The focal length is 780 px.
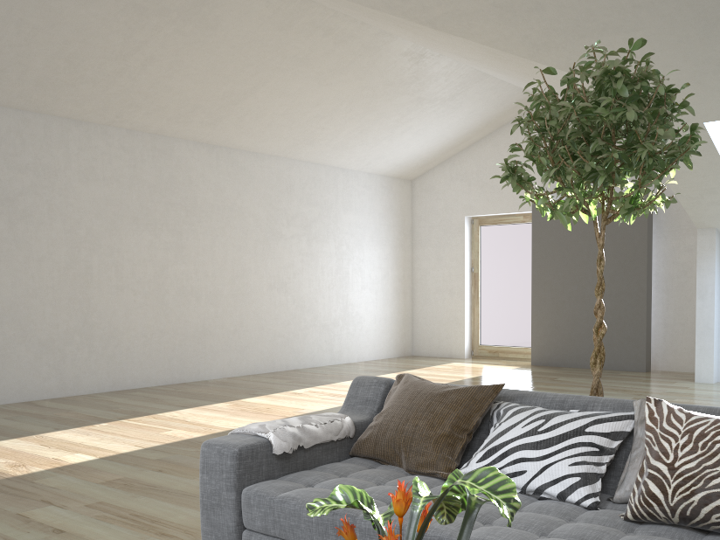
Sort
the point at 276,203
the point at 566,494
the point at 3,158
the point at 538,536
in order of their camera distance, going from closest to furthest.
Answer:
the point at 538,536 → the point at 566,494 → the point at 3,158 → the point at 276,203

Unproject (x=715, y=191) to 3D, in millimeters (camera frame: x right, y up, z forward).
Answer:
(3557, 783, 7698)

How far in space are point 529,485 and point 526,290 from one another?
9.08m

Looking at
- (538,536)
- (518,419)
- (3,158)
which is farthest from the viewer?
(3,158)

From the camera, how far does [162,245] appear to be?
876 centimetres

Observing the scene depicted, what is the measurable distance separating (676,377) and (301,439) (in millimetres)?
7338

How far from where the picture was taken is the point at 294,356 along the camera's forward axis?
1027 centimetres

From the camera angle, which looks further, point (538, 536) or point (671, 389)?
point (671, 389)

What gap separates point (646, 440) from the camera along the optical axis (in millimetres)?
2189

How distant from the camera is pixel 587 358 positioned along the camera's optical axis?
33.0ft

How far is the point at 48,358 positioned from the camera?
7.70 meters

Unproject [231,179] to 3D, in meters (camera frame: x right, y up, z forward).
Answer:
(-1.54, 1.08, 9.55)

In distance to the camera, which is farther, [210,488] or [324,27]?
[324,27]

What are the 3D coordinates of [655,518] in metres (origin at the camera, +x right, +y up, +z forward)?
(0.81, -0.68, 2.05)

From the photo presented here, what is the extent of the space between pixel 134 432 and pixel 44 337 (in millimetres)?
2369

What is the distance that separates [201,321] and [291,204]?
2097 millimetres

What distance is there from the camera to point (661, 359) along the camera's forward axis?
973 centimetres

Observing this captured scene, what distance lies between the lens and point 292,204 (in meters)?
10.3

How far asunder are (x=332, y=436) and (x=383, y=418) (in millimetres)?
204

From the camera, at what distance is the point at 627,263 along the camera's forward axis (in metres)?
9.74

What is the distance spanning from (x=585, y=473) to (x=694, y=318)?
7.98 m

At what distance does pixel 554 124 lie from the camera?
117 inches

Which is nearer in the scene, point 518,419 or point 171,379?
point 518,419
